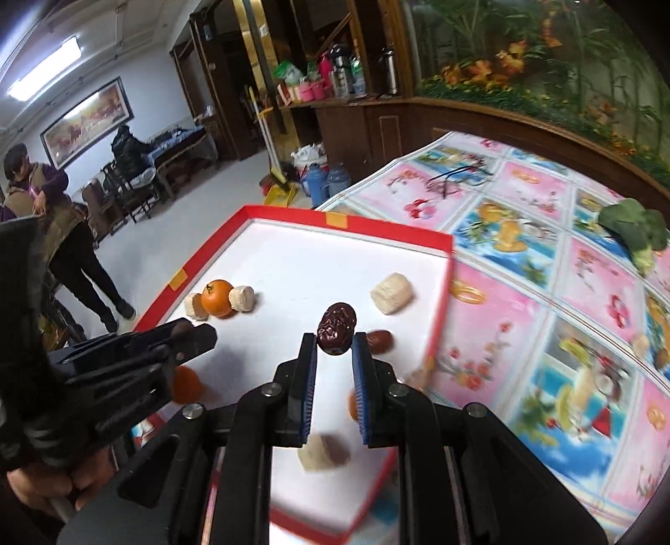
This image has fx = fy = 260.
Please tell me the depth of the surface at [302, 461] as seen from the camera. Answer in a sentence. From the viewpoint of this photo, the surface at [302, 461] is 12.2 cm away.
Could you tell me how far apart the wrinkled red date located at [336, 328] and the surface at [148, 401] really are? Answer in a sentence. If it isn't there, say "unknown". The distance separating the wrinkled red date located at [336, 328] and the surface at [148, 401] is roughly 9.4 cm.
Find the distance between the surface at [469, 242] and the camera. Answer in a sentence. The picture puts the surface at [469, 242] at a depth of 25.1 cm.
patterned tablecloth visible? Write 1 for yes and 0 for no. 1
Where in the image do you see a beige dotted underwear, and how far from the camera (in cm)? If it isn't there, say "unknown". unknown
